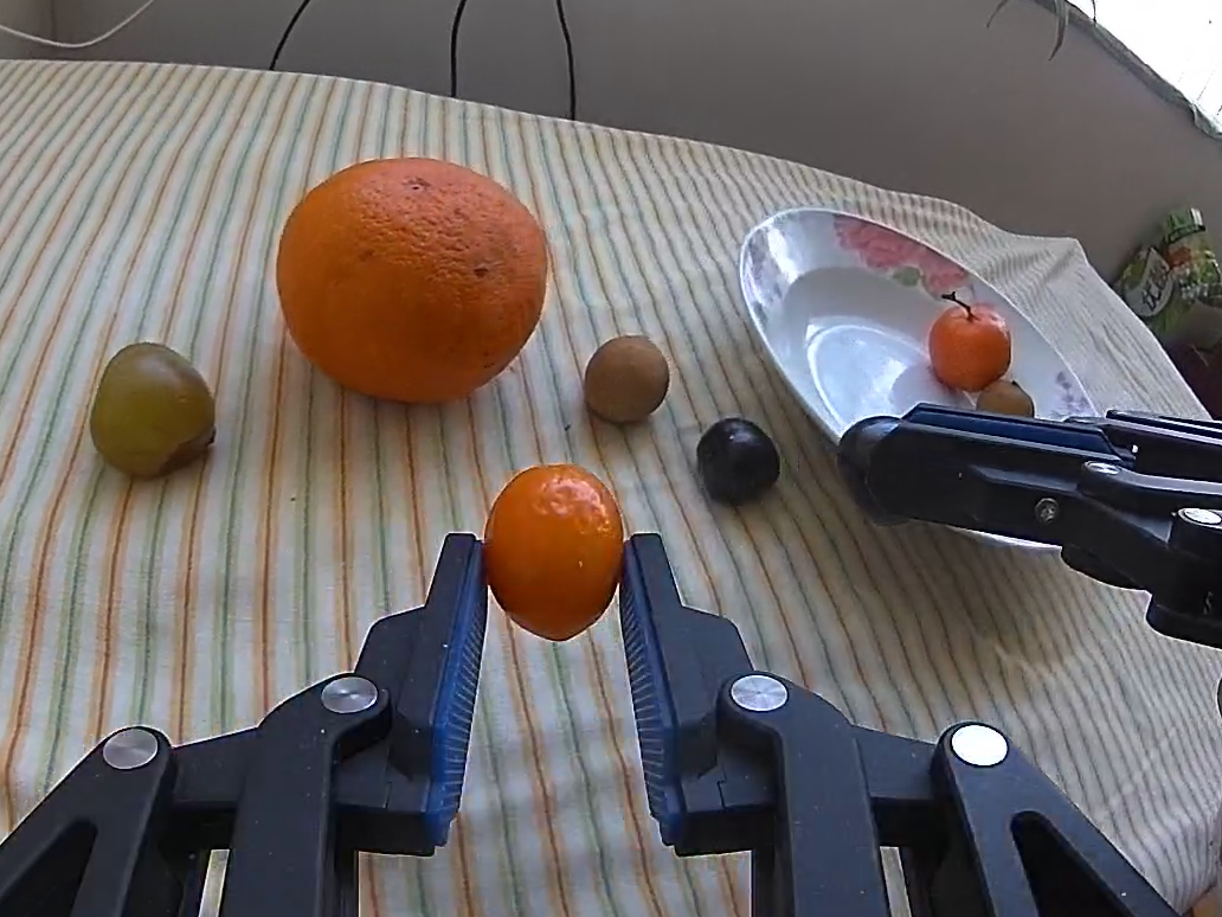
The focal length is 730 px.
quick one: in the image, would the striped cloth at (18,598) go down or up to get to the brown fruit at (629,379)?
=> Up
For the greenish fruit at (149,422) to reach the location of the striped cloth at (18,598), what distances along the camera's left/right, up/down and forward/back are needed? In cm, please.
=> Left 2.5 centimeters, down 3.9 centimeters and back 2.6 centimeters
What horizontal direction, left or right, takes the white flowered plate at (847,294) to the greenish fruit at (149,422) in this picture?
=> Left
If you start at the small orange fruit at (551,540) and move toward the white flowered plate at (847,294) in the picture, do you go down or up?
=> Up
